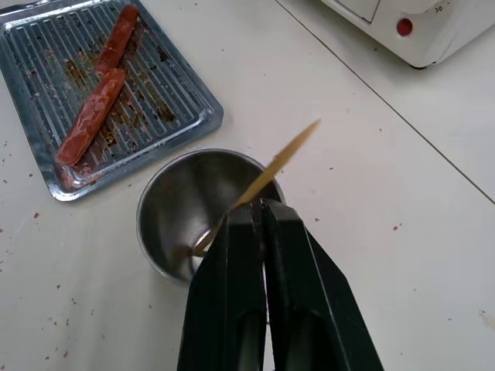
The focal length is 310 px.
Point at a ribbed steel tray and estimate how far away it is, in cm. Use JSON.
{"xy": [52, 39], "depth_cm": 31.0}
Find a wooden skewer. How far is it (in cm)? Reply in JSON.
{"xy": [250, 193], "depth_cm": 15.8}
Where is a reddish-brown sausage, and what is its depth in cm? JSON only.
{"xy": [93, 112], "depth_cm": 25.1}
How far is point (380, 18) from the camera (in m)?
0.27
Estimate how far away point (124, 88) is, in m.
0.28
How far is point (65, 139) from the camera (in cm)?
23.8
